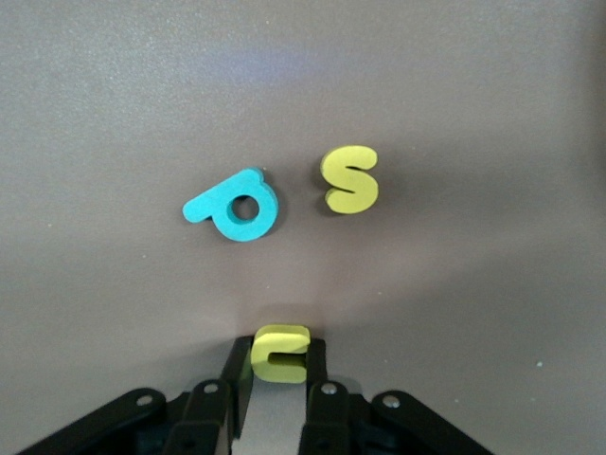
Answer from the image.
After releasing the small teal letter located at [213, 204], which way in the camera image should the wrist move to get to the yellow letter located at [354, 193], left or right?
right
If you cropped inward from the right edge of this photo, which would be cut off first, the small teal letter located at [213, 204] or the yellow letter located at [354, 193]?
the yellow letter
